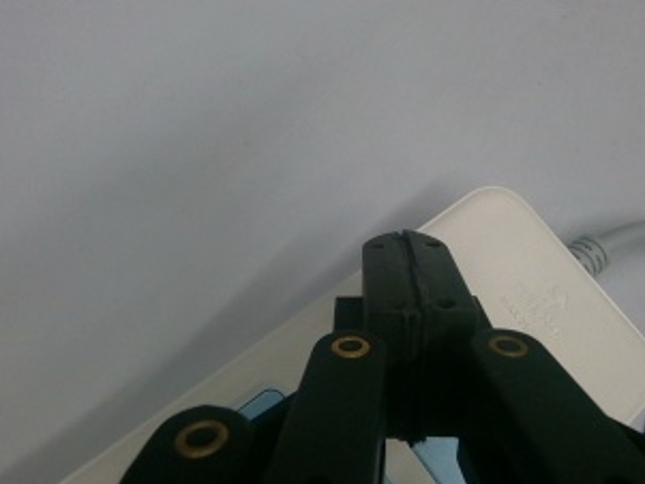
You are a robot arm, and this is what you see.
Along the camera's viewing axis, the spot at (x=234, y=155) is 15.6 centimetres out.
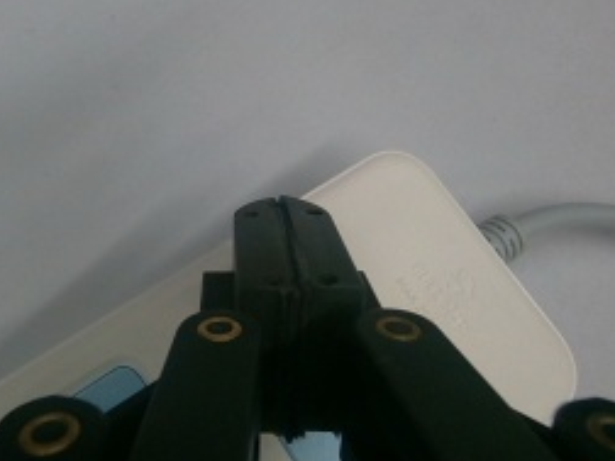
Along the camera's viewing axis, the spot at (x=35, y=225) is 12.9 centimetres out.
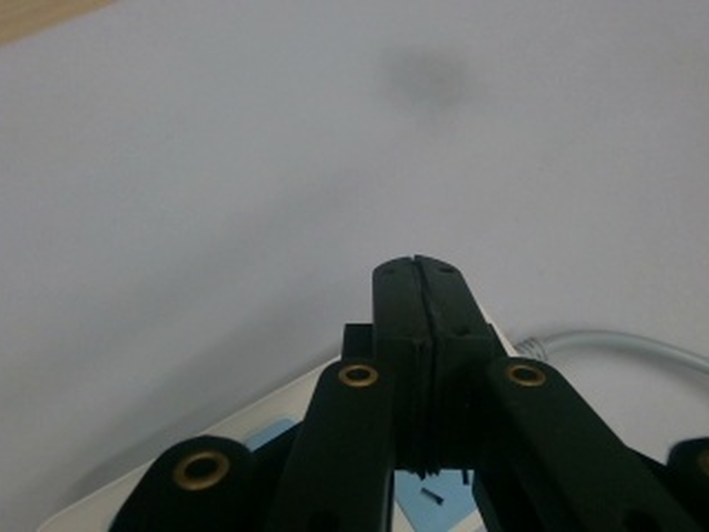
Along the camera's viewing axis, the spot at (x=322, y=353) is 20.0 centimetres out.
